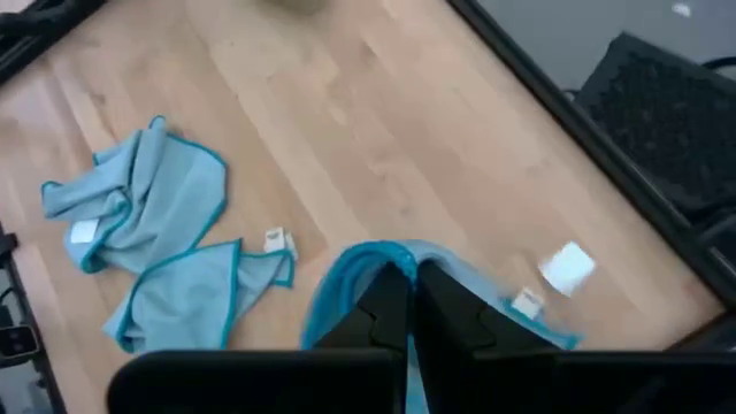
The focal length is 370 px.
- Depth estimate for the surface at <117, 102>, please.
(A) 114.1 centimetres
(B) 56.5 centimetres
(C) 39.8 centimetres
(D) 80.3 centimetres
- B
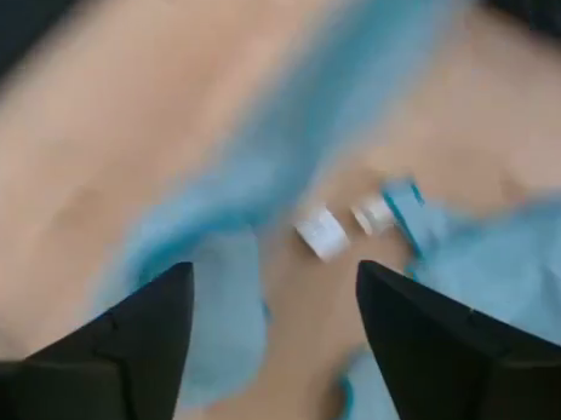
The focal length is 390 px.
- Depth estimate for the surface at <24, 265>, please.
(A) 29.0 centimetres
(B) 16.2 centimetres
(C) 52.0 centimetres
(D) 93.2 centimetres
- A
